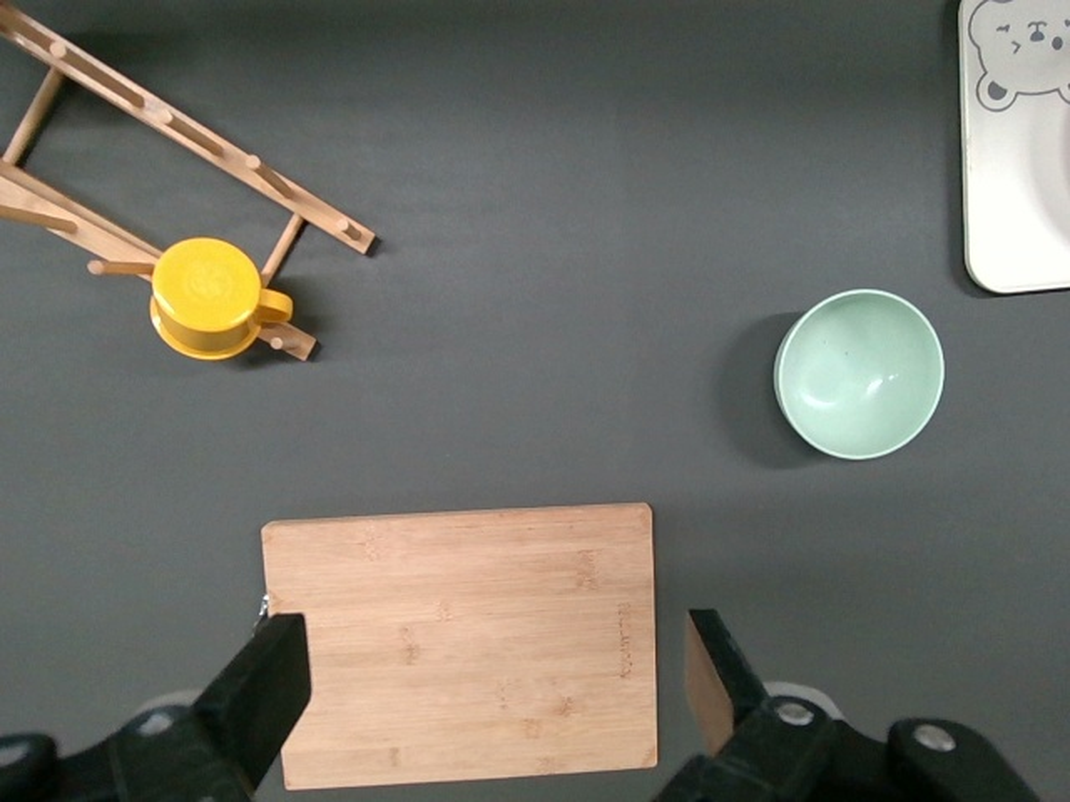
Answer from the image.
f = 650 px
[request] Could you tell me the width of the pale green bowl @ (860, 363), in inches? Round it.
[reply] 5 inches
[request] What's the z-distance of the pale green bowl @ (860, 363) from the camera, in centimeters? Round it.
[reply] 55 centimeters
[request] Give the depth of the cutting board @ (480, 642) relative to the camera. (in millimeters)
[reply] 561 millimeters
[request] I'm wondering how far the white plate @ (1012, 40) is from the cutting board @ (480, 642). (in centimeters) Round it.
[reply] 69 centimeters
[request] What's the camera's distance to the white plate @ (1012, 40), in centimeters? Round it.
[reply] 55 centimeters
